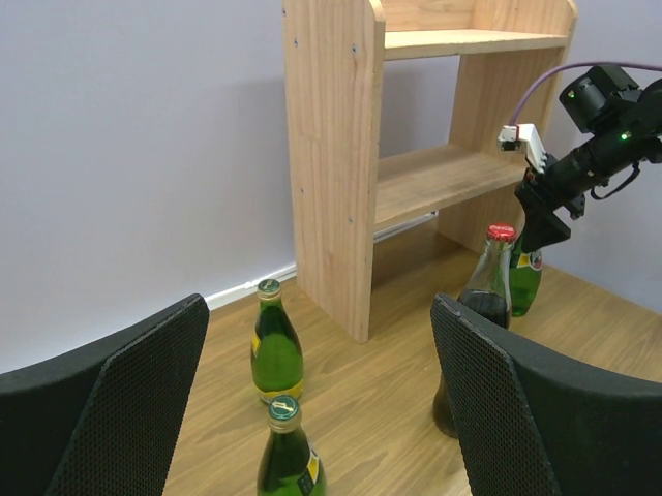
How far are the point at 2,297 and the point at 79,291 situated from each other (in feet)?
0.296

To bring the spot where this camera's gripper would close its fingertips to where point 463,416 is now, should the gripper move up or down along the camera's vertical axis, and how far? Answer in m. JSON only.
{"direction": "down", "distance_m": 0.027}

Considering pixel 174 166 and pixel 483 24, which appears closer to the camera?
pixel 174 166

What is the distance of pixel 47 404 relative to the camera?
0.221ft

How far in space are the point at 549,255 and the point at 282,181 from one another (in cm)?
61.2

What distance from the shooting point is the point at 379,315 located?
0.711 metres

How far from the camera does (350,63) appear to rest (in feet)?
1.530

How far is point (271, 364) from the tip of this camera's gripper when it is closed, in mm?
383

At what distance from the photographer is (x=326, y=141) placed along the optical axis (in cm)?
55.5

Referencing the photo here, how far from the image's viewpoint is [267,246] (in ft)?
2.592

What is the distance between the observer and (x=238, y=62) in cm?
61.3

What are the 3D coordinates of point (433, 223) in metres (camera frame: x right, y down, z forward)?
(0.249, -0.073, 1.006)

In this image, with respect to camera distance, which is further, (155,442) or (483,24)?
(483,24)

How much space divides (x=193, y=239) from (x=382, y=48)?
433 millimetres

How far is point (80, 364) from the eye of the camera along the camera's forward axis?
8.4cm

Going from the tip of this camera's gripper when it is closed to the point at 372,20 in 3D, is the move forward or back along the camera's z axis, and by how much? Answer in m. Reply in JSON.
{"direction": "forward", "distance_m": 0.268}

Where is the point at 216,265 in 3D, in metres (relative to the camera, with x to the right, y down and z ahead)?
(-0.213, 0.022, 0.736)

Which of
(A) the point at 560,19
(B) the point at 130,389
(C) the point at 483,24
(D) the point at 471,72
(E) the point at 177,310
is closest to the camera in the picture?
(B) the point at 130,389

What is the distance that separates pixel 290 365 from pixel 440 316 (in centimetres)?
40.9

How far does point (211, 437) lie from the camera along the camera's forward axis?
19.98 inches

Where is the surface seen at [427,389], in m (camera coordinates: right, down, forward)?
(0.133, 0.193, 0.573)

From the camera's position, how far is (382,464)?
0.478 metres

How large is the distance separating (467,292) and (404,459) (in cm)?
22.0

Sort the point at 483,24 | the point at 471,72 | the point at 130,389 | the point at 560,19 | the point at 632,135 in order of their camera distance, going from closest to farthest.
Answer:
1. the point at 130,389
2. the point at 632,135
3. the point at 560,19
4. the point at 483,24
5. the point at 471,72

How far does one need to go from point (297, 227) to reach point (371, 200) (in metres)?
0.221

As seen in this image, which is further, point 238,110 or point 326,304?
point 326,304

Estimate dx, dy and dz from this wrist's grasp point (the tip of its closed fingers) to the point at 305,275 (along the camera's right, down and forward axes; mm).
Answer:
(-45, 22, 594)
